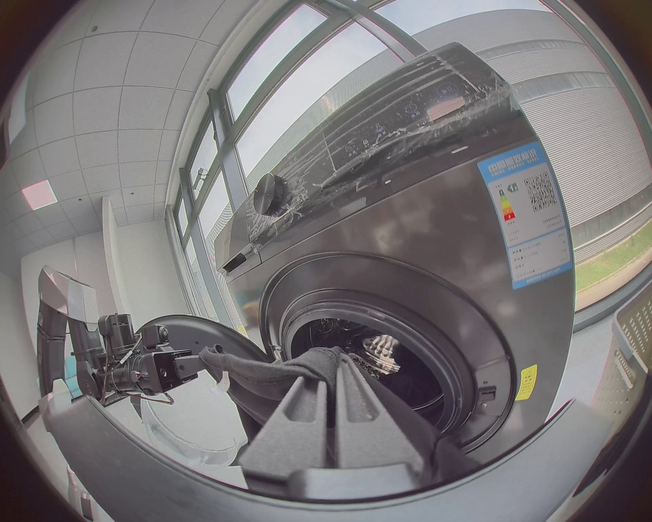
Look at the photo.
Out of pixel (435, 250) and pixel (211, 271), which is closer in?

Pixel (435, 250).

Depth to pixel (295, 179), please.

Approximately 207 millimetres.

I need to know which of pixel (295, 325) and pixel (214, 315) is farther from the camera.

Pixel (214, 315).

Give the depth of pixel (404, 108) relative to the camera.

Approximately 118 millimetres.

